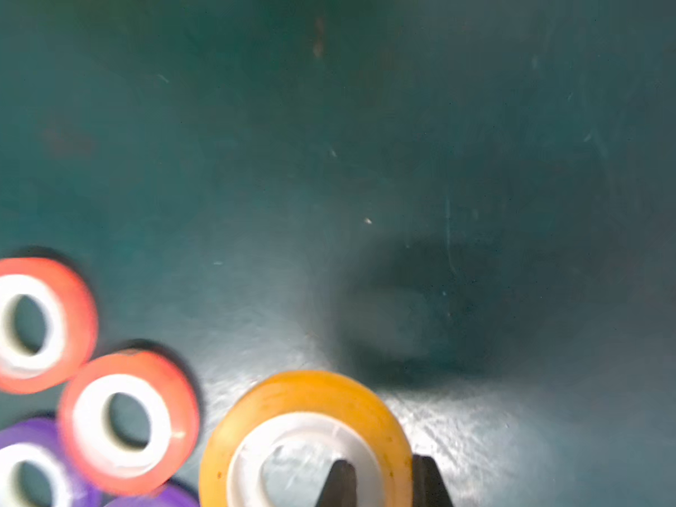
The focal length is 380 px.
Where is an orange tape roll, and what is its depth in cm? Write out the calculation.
Pixel: (22, 372)
Endpoints: (27, 257), (27, 393)
Apparent size = 393 - 257 = 136 px
Real size ≈ 5.3 cm
Depth = focal length × real size / apparent size = 380 × 5.3 / 136 = 14.8 cm
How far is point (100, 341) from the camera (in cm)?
16.0
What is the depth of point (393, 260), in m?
0.147
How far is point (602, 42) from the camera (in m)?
0.135
